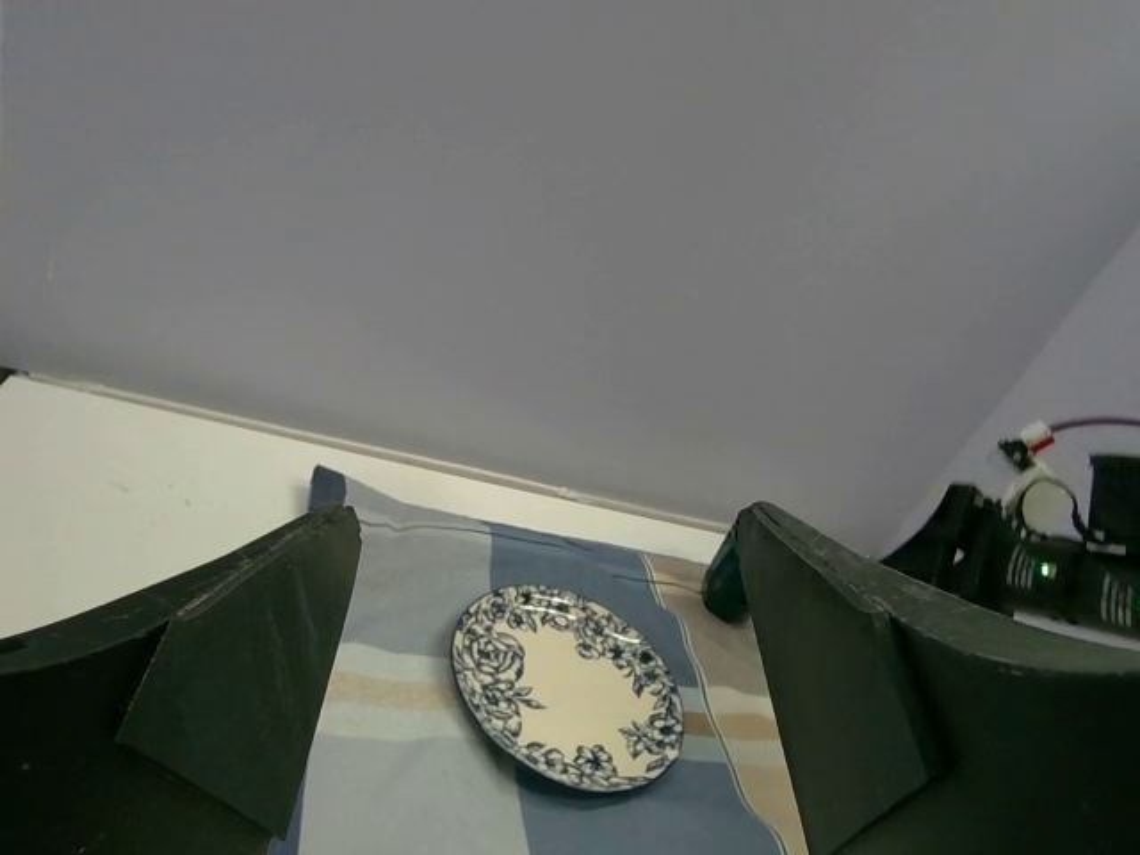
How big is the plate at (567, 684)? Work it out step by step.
Actual size ~ 21.4 cm
Edges: (467, 609), (668, 767)
Size in the image = sqrt((668 - 467)**2 + (767 - 609)**2) = 256 px
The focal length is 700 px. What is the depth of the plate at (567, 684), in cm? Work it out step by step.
Depth = focal length * actual size / size in the image = 700 * 21.4 / 256 = 58.5 cm
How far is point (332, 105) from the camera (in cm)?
61.3
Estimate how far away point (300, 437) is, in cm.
76.2
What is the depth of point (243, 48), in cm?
57.7
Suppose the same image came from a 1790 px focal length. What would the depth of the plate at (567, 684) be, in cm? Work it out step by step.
Depth = focal length * actual size / size in the image = 1790 * 21.4 / 256 = 149.6 cm
